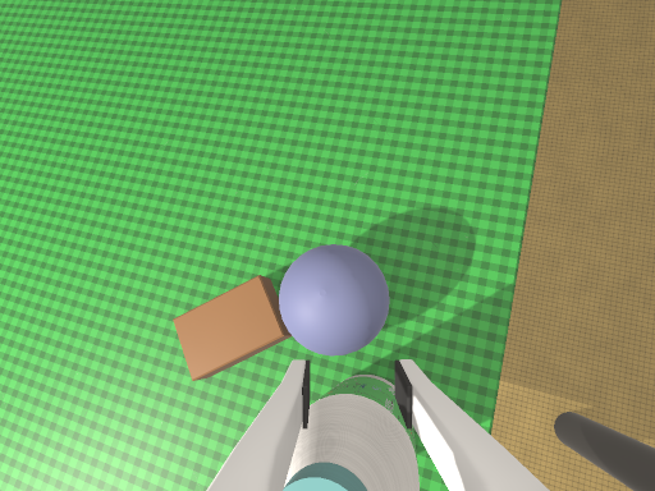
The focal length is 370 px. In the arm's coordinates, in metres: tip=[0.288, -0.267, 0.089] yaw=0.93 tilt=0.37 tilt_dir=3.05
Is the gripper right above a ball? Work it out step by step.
Ball: pixel (334, 299)
Going straight down, the gripper lands at: (373, 360)
Offset right in the image ≈ -0.014 m
Offset up in the image ≈ 0.034 m
Image right, in the arm's axes = (cos(yaw), sin(yaw)) = (cos(0.93), sin(0.93)) = (0.598, 0.802)
Image up, in the arm's axes = (-sin(yaw), cos(yaw)) = (-0.802, 0.598)
Move = offset right × image right + offset up × image up = -0.014 × (0.598, 0.802) + 0.034 × (-0.802, 0.598) = (-0.036, 0.009) m
Goal = tip + move = (0.288, -0.267) + (-0.036, 0.009) = (0.252, -0.258) m
Distance to move = √((-0.036)² + 0.009²) = 0.037 m
Lined up (within 0.02 m)? 0.037 ≥ 0.02, so no
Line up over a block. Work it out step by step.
Block: pixel (230, 327)
Going straight down, the gripper lands at: (373, 360)
Offset right in the image ≈ -0.092 m
Offset up in the image ≈ 0.021 m
Image right, in the arm's axes = (cos(yaw), sin(yaw)) = (cos(0.93), sin(0.93)) = (0.598, 0.802)
Image up, in the arm's axes = (-sin(yaw), cos(yaw)) = (-0.802, 0.598)
Move = offset right × image right + offset up × image up = -0.092 × (0.598, 0.802) + 0.021 × (-0.802, 0.598) = (-0.072, -0.061) m
Goal = tip + move = (0.288, -0.267) + (-0.072, -0.061) = (0.216, -0.328) m
Distance to move = √((-0.072)² + (-0.061)²) = 0.094 m
Lined up to begin with (within 0.02 m)? 0.094 ≥ 0.02, so no
